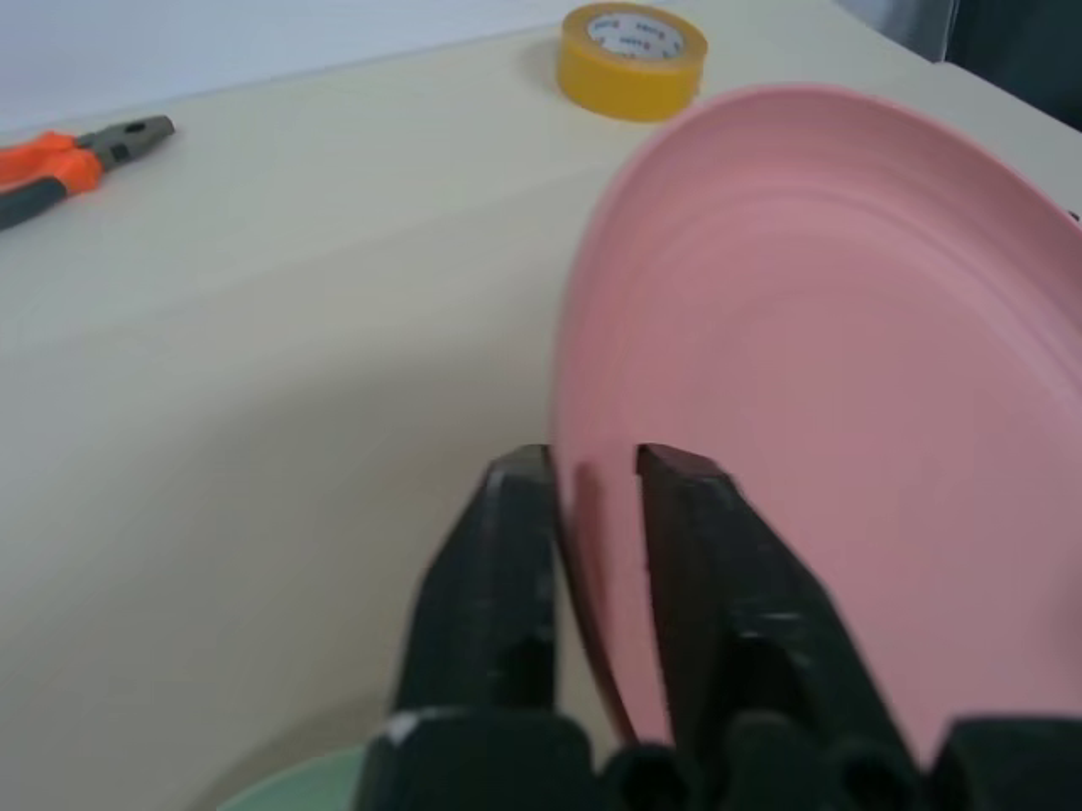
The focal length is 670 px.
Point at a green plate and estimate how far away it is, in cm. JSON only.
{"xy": [322, 784], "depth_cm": 19.6}
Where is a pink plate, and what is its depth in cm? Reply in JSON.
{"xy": [824, 299], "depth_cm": 16.5}
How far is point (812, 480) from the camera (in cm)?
14.3
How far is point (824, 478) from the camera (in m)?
0.144
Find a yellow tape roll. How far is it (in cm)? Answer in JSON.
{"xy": [633, 58], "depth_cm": 45.9}
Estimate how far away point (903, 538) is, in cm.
14.7
